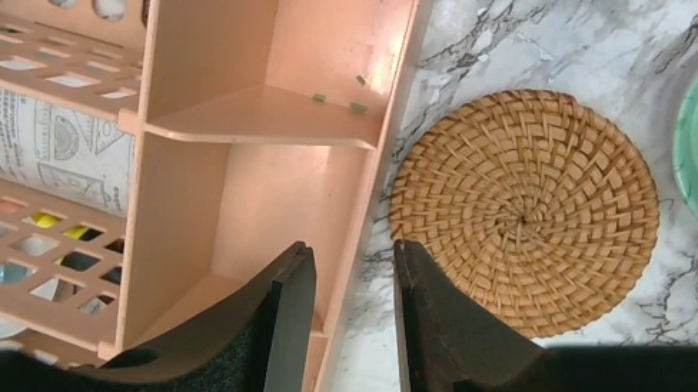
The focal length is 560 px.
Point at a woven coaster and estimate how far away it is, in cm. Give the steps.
Position in the image: (528, 196)
Endpoints: (431, 129), (637, 280)
Size in pixels = √((637 − 431)² + (280 − 129)²) = 255 px
Physical size ≈ 10.4 cm
Depth = focal length × physical size ÷ size in pixels = 560 × 10.4 ÷ 255 = 22.8 cm
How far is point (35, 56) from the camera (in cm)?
19.6
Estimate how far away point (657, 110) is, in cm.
21.3
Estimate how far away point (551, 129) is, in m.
0.217
